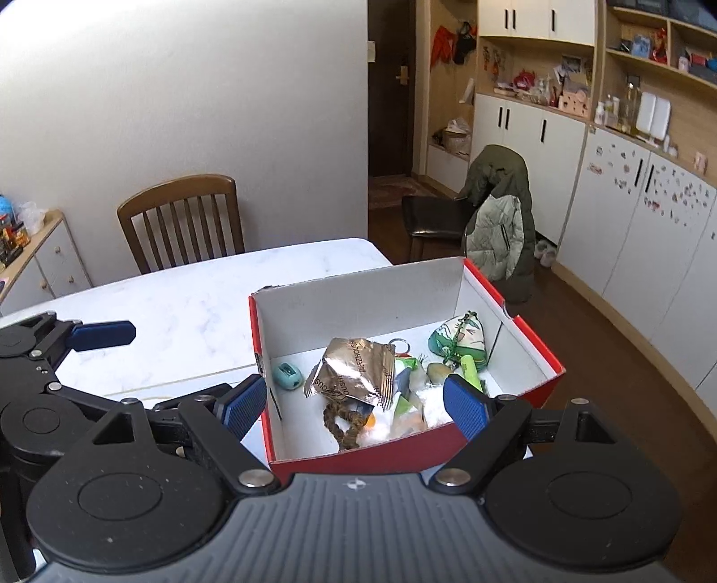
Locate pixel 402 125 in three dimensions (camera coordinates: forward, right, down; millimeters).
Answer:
(2784, 432, -1605)

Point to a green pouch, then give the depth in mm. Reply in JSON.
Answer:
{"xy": [456, 340], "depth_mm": 390}

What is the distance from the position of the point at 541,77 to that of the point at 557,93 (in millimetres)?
223

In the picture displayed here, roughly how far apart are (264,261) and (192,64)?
85.9 cm

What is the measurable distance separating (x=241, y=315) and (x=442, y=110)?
9.414ft

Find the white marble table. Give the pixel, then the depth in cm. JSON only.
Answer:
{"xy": [179, 309], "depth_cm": 50.9}

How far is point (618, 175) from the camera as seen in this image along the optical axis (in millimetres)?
1221

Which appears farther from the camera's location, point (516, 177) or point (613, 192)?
point (613, 192)

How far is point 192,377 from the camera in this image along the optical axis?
0.402 m

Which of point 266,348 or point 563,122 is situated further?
point 563,122

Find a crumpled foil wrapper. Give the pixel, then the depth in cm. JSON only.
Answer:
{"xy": [353, 367], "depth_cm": 33.8}

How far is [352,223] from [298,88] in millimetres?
636

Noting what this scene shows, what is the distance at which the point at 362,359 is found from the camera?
0.345 m

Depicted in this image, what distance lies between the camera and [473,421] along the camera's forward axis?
3.93 inches

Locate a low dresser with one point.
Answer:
(35,265)

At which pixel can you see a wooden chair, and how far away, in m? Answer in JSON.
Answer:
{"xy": [183, 220], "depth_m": 1.095}

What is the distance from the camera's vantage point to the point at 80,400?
104 millimetres

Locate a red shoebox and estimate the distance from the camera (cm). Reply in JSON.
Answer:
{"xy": [529, 345], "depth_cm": 31.8}

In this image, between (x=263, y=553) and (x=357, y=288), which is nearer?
(x=263, y=553)

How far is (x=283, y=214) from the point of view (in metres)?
1.318

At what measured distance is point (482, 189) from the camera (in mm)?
1403

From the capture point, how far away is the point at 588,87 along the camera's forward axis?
53.03 inches

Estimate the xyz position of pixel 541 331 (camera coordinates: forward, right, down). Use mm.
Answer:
(1484, 926, 154)
